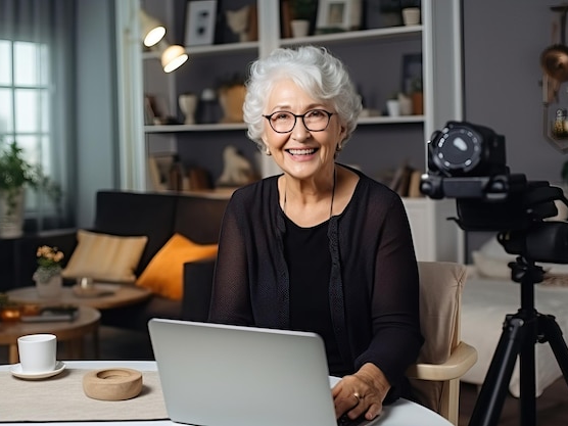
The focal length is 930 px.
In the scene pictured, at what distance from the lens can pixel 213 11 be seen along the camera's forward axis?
5.08 m

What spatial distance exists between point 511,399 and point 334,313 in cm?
177

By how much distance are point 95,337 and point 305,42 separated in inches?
70.7

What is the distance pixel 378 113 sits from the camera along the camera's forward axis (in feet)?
14.6

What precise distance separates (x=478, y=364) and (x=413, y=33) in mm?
1698

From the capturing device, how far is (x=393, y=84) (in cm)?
450

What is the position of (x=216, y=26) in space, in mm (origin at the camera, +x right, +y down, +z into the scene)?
(-375, -1032, 5114)

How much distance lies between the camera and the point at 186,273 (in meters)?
3.58

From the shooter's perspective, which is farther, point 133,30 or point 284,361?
point 133,30

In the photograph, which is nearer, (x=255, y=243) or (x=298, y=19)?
(x=255, y=243)

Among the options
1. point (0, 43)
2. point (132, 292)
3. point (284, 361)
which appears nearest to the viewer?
point (284, 361)

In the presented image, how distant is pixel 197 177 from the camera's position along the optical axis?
5196 millimetres

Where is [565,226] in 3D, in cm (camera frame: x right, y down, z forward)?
(44, 2, 145)

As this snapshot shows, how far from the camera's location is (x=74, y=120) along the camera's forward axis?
197 inches

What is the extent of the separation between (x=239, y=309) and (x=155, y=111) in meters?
3.52

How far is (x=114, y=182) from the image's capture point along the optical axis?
5.24 meters

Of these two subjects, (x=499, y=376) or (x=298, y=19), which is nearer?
(x=499, y=376)

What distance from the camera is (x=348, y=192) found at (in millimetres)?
1836

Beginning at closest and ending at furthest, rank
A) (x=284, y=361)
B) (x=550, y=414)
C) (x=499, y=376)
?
(x=284, y=361)
(x=499, y=376)
(x=550, y=414)

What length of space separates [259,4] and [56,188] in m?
1.44

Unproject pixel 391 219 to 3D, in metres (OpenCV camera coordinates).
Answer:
(0.21, 0.01, 1.77)

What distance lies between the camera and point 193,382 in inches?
50.3

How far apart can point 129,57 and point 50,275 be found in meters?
1.77
